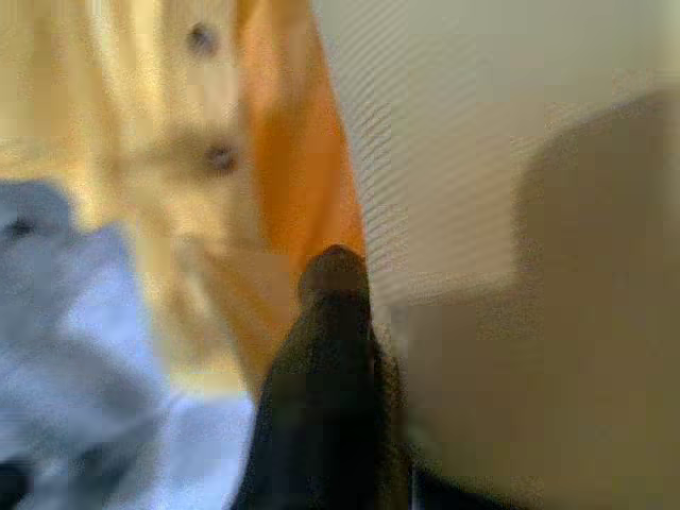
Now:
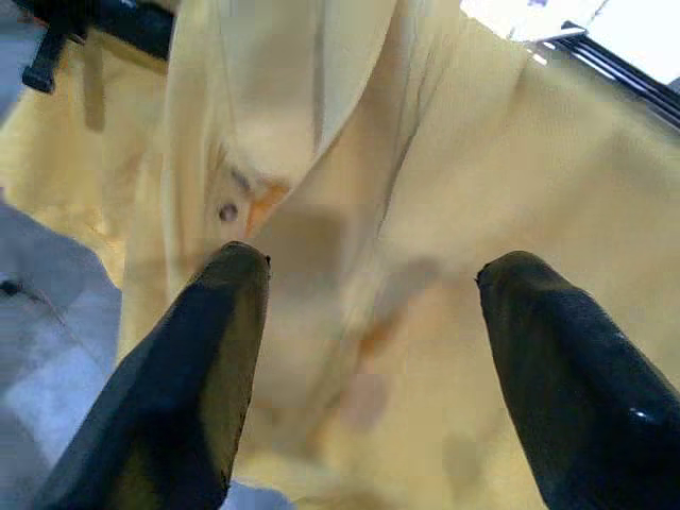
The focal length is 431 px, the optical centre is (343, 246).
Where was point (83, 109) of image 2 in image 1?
out of view
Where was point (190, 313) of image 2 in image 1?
on the gripper
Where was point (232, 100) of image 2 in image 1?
out of view
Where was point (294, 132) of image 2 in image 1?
out of view
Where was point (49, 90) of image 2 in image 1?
out of view
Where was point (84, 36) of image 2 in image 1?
out of view
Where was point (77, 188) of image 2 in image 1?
out of view
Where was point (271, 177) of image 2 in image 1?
out of view
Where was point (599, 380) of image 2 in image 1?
on the gripper
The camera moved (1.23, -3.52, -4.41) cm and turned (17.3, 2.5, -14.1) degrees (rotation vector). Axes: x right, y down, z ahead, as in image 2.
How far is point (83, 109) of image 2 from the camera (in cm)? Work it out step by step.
Match in image 1: out of view, so can't triangulate
Depth by eye ≈ 23.1 cm
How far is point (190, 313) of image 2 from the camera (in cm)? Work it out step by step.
Match in image 1: it moves with the camera, so can't triangulate
Depth by eye ≈ 6.7 cm
